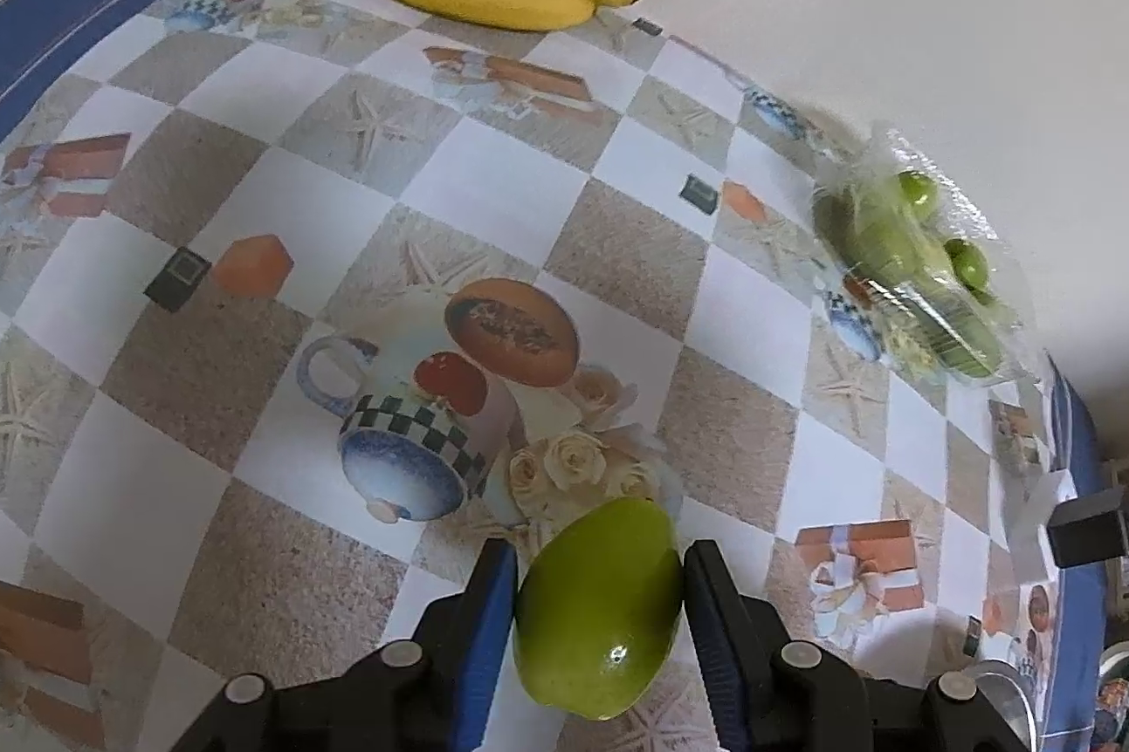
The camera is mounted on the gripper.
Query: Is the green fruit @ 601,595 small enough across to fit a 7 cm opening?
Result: yes
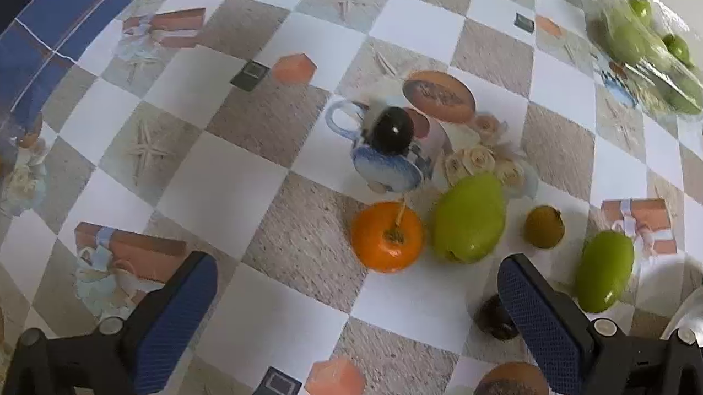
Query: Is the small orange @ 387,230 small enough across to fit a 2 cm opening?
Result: no
